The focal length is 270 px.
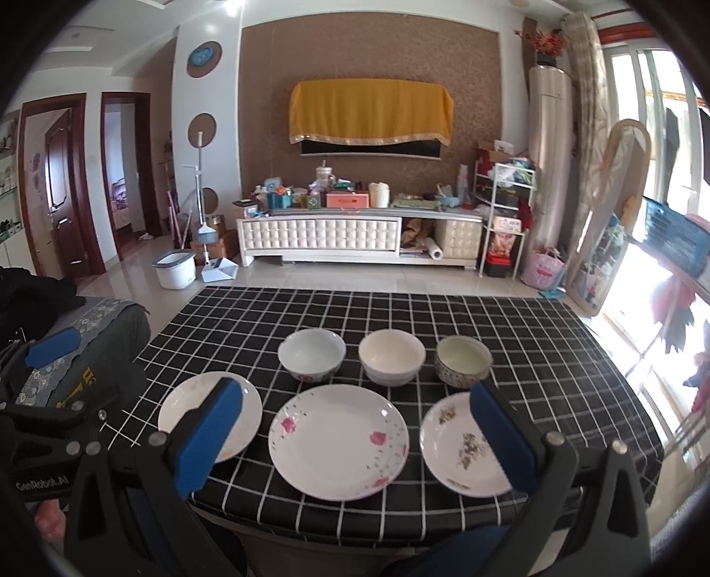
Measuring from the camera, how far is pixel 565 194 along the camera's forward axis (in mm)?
1467

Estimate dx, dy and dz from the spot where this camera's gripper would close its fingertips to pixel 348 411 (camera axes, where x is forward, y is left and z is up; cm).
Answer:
(26.0, 1.4, -13.0)

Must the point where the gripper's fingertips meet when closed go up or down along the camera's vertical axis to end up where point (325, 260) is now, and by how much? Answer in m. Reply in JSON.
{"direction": "up", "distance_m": 0.327}

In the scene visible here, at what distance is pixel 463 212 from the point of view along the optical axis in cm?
173.9

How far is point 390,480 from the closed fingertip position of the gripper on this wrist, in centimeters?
22.7

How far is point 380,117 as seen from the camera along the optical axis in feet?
5.254

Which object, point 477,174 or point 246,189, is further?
point 246,189

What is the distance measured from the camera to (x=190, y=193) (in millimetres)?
1950

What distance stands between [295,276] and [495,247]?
1.417 m

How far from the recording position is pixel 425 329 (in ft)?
1.927

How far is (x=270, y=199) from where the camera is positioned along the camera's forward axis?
1.695 meters

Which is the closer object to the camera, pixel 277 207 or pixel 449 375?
pixel 449 375

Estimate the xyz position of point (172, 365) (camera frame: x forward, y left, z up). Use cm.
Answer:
(46.2, 38.4, -13.4)

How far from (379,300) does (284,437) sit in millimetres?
439

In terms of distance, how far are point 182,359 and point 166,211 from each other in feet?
11.249

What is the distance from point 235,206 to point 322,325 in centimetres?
151.6

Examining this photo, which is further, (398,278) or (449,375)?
(398,278)

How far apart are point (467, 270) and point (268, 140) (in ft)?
6.011

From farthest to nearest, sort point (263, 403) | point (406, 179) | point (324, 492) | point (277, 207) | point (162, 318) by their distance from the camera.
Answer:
point (406, 179) → point (277, 207) → point (162, 318) → point (263, 403) → point (324, 492)

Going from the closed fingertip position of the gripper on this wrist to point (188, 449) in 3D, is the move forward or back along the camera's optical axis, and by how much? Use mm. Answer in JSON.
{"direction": "back", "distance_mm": 64}

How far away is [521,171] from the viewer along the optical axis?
143.1 centimetres

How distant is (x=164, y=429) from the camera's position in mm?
303

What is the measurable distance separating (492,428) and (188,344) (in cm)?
61.3

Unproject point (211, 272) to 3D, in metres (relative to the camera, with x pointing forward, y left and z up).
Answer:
(1.702, 1.013, 0.201)

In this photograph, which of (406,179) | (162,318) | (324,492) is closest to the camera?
(324,492)

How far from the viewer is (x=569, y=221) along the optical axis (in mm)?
1564

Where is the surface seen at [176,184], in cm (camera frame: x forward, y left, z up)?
(189.6, 163.5, 105.7)
